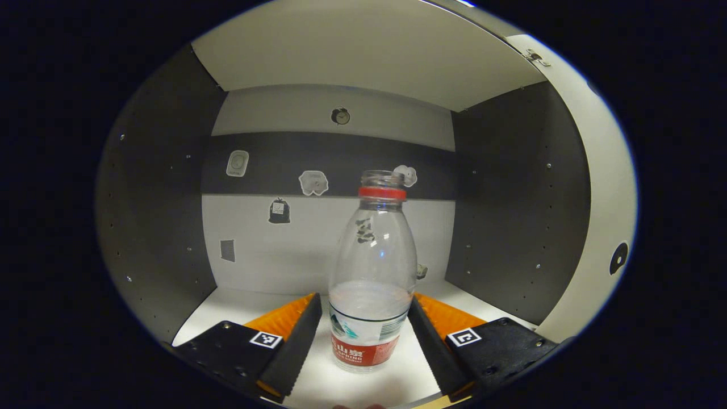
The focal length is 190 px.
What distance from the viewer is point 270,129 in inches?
9.60

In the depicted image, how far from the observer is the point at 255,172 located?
246 mm

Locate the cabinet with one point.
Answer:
(164, 187)

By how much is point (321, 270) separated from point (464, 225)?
0.287 metres

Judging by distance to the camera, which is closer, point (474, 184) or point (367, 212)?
point (367, 212)

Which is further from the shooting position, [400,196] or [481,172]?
[481,172]

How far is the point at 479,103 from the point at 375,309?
405mm

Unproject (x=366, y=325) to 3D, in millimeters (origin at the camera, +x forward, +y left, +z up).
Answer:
(97, -2, -90)

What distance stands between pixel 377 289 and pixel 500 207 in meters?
0.262

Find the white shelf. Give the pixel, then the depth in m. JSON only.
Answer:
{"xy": [227, 309], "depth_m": 0.190}

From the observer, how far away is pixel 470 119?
0.922ft

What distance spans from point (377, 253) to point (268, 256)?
0.788 ft

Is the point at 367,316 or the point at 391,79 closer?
the point at 367,316

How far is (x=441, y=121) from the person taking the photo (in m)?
0.321

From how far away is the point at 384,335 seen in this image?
100 mm

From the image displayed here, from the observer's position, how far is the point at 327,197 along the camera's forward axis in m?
0.278

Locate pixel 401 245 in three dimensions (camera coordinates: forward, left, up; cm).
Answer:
(10.6, -2.4, -2.6)

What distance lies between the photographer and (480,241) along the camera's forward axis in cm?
27.6

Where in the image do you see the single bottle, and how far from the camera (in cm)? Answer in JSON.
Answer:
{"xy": [372, 272], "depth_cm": 10.0}

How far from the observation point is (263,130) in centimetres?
24.1
